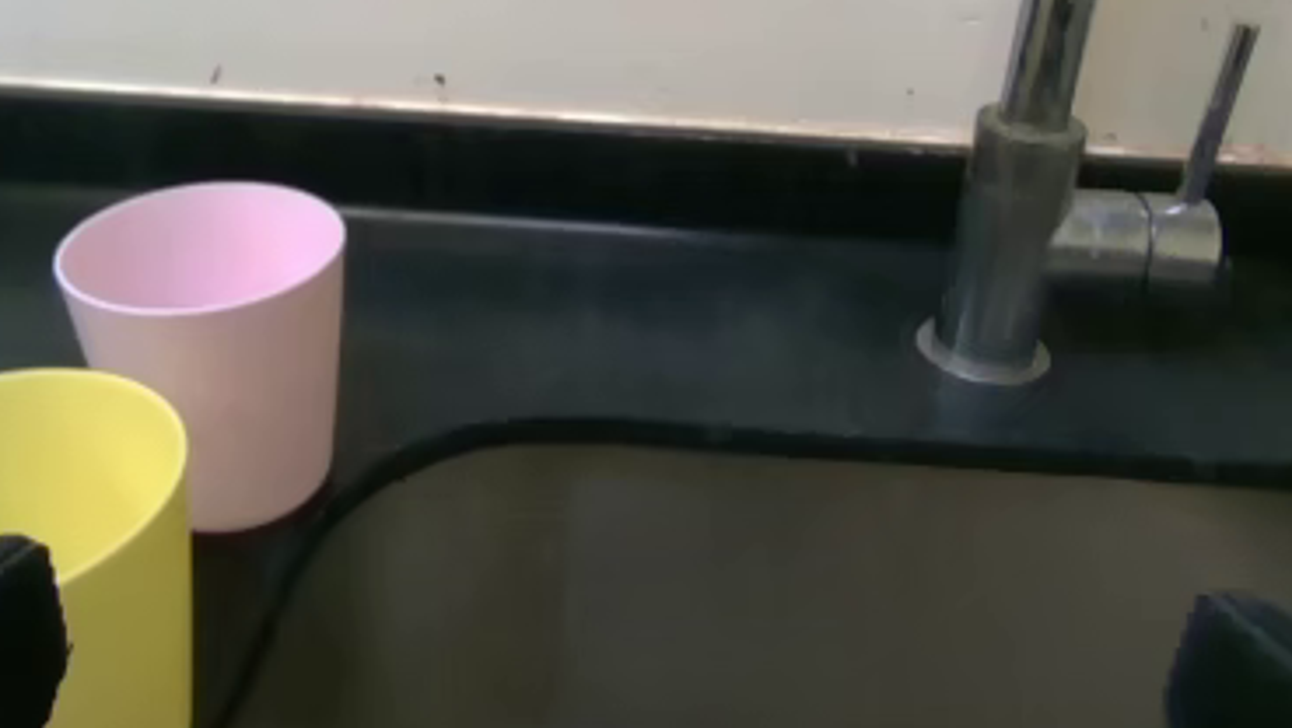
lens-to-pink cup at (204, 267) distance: 33.9 centimetres
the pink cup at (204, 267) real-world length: 9.9 centimetres
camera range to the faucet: 39.4 centimetres
